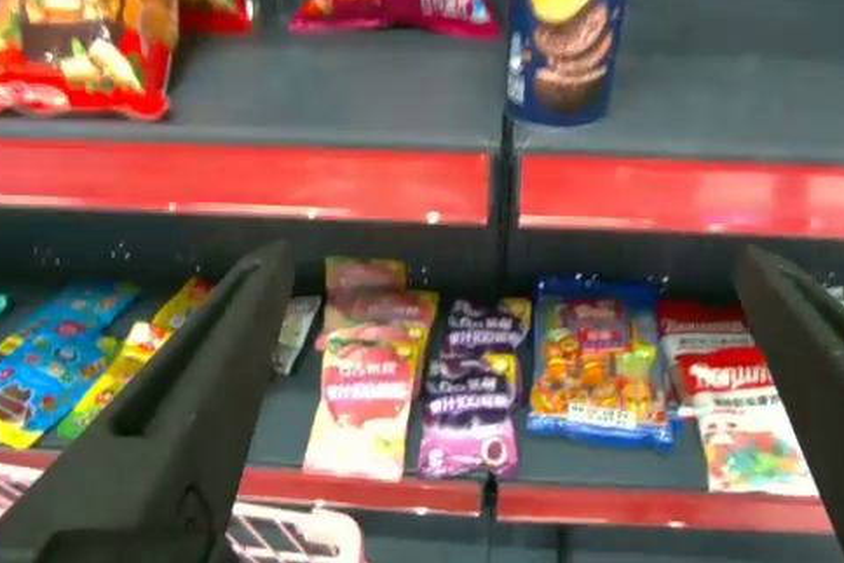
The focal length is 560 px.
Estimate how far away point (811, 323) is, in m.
0.101
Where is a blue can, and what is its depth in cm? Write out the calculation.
Position in the image: (564, 37)
Opposite edges: (508, 44), (618, 46)
Size in the image = √((618 − 508)² + (46 − 44)²) = 110 px
Real size ≈ 6.2 cm
Distance = focal length × real size / size in the image = 560 × 6.2 / 110 = 31.6 cm
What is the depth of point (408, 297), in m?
0.785
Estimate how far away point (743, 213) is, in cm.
32.3
